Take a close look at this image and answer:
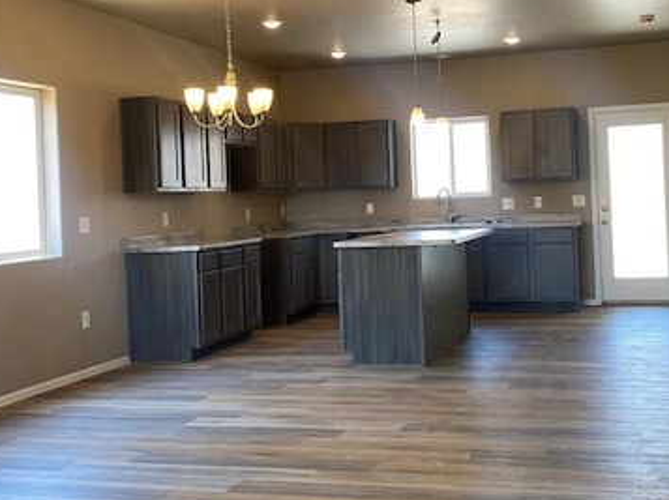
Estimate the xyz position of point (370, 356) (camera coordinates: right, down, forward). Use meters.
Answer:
(0.27, 0.77, 6.01)

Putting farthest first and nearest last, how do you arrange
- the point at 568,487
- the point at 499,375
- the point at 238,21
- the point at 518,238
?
the point at 518,238 → the point at 238,21 → the point at 499,375 → the point at 568,487

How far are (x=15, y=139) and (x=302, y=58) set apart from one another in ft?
12.4

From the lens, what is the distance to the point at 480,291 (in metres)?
8.47

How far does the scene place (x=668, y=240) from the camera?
833 cm

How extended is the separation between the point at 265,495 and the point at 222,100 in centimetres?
236

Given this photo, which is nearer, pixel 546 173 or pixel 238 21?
pixel 238 21

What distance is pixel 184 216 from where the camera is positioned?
744cm

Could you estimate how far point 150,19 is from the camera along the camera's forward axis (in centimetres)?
666

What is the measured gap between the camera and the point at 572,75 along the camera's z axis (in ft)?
27.9

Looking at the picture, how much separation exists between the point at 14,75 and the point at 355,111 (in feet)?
14.9

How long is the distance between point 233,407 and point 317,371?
1.03 m

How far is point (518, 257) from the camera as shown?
8334 millimetres

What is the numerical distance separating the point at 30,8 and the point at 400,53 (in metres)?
4.00

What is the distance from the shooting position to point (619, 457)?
3734 mm

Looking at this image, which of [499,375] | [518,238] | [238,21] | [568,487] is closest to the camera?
[568,487]

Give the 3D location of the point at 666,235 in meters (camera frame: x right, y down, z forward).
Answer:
(3.47, -0.15, 8.34)

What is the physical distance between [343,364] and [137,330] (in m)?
1.70

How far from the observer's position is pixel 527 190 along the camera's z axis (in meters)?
8.74

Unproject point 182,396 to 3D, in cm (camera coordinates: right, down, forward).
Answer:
(-96, 93, 538)

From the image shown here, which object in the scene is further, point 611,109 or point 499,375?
point 611,109

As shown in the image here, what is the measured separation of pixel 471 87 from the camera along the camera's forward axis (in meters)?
8.89
